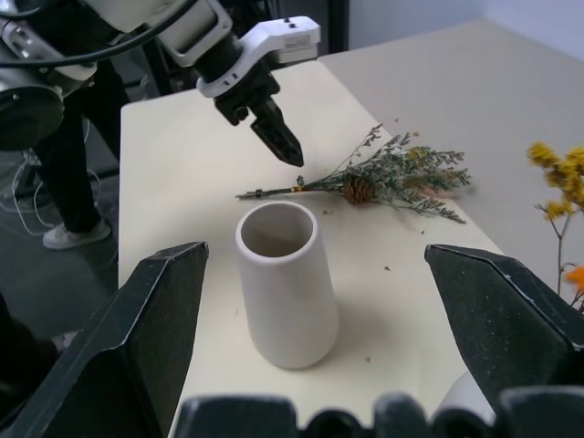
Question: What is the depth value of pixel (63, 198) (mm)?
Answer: roughly 1160 millimeters

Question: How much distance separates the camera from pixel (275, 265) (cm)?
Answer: roughly 22.3 centimeters

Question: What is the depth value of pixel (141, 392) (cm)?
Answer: roughly 6.1 centimeters

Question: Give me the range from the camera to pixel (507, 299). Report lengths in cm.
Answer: roughly 7.0 centimeters

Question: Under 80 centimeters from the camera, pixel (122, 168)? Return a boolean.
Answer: true

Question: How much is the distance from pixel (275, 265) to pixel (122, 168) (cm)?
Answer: roughly 39.1 centimeters

